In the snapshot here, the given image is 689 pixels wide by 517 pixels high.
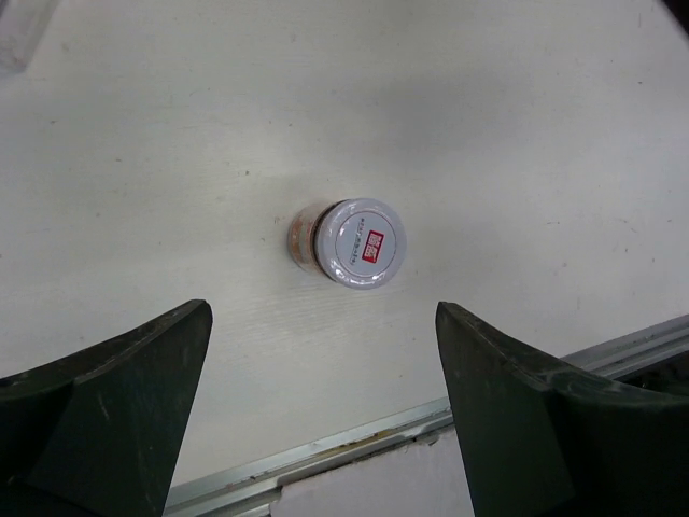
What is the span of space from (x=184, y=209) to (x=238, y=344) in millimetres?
118

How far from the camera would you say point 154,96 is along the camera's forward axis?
0.32 meters

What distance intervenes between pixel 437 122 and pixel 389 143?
0.185 ft

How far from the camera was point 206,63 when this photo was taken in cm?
32.5

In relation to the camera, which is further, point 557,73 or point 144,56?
point 557,73

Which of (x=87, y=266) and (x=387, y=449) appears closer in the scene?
(x=87, y=266)

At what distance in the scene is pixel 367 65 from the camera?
371 mm

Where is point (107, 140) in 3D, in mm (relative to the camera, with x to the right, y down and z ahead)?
(-168, -89, 307)

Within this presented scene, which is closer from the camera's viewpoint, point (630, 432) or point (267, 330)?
point (630, 432)

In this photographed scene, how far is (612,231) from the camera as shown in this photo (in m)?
0.49

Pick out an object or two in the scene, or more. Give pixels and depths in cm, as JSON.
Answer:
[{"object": "wide grey-lidded spice jar", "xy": [355, 243], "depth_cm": 27.9}, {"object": "dull brushed-metal rail", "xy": [324, 459], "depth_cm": 39.3}]

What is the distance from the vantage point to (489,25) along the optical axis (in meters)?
0.41

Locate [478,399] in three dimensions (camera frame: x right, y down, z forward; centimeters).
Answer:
(3.5, 3.4, 10.4)

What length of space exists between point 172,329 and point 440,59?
37.7 cm

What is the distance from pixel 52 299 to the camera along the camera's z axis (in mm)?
303

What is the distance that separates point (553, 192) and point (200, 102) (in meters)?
0.37

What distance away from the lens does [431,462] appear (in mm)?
427

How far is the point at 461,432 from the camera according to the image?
120mm
